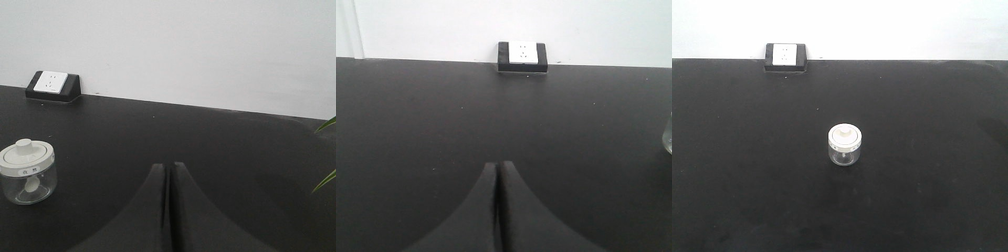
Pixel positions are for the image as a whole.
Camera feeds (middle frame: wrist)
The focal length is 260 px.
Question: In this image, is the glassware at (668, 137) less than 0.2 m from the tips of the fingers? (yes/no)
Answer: No.

